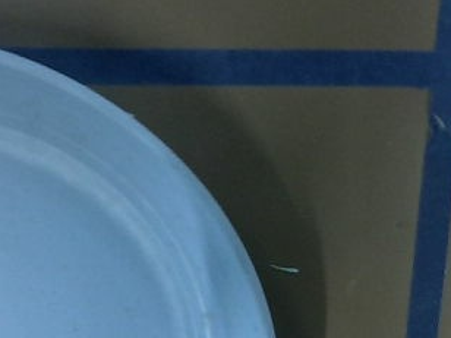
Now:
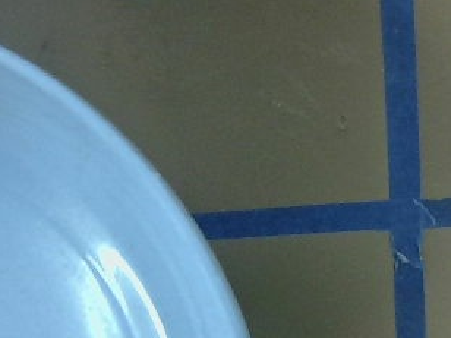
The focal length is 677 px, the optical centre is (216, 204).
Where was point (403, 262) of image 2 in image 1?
[439, 129]
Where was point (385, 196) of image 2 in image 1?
[430, 46]
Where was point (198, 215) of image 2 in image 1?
[202, 52]
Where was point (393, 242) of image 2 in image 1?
[430, 103]
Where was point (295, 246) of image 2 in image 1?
[316, 100]
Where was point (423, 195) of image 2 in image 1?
out of view
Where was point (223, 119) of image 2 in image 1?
out of view
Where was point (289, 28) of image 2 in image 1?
out of view
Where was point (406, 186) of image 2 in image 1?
out of view
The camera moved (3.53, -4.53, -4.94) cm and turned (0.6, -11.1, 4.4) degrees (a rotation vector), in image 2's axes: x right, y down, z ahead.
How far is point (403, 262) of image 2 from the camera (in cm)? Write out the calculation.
Same point in image 1: (439, 129)
Lens distortion: small
With the camera's turn undone = (439, 129) rotated by (-0.6, 11.1, -4.4) degrees = (589, 106)
Shift in x = 589 − 403 = 186 px
Pixels from centre = 589 − 216 = 373 px
Depth = (focal length × move right − pixels from centre × move ahead) / shift = (677 × 3.53 − 373 × (-4.94)) / 186 = (2389.81 − (-1842.62)) / 186 = 4232.43 / 186 = 22.8 cm
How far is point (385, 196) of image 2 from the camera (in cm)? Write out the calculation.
Same point in image 1: (430, 46)
Lens distortion: small
With the camera's turn undone = (430, 46) rotated by (-0.6, 11.1, -4.4) degrees = (571, 18)
Shift in x = 571 − 385 = 186 px
Pixels from centre = 571 − 216 = 355 px
Depth = (focal length × move right − pixels from centre × move ahead) / shift = (677 × 3.53 − 355 × (-4.94)) / 186 = (2389.81 − (-1753.7)) / 186 = 4143.51 / 186 = 22.3 cm
